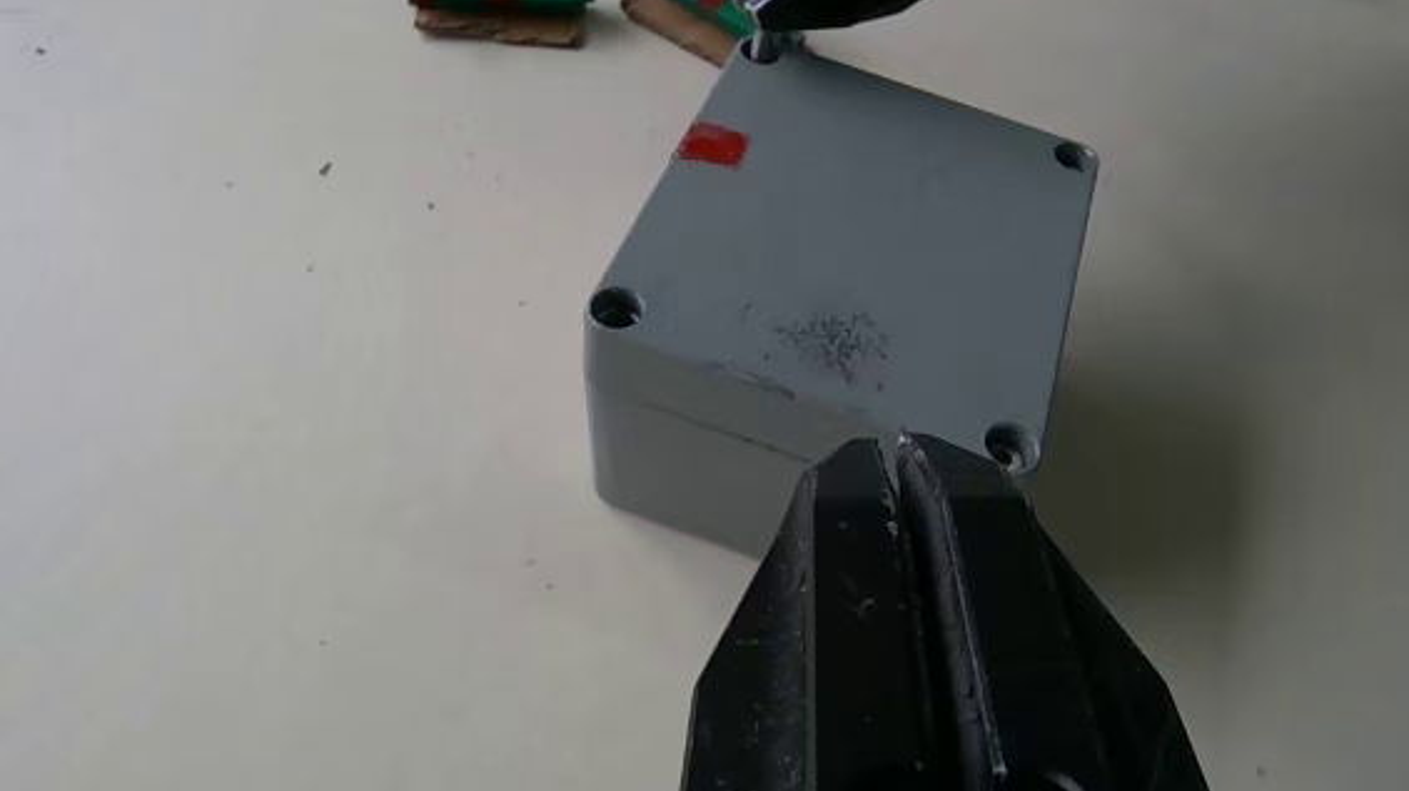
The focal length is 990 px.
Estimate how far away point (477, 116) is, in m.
0.247
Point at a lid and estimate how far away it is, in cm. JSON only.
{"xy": [849, 280], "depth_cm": 16.0}
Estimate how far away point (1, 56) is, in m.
0.232
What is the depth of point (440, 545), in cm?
18.5
